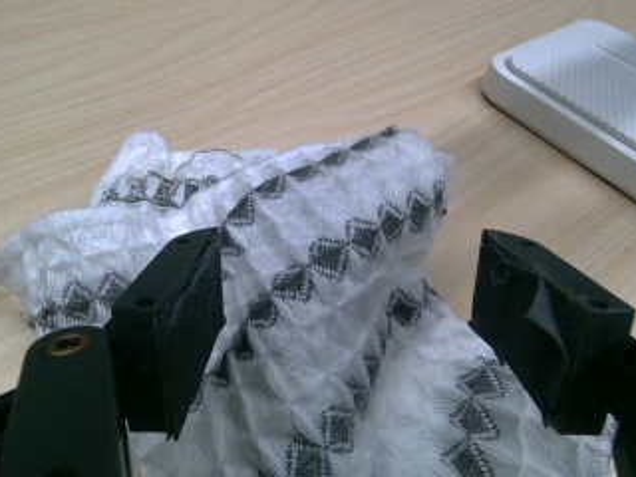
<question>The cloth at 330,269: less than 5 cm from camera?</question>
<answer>No.</answer>
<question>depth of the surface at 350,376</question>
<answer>Around 10.1 cm.</answer>
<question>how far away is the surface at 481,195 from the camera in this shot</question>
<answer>It's 19.1 cm away.</answer>
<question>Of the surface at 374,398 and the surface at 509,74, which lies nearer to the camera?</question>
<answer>The nearer one is the surface at 374,398.</answer>
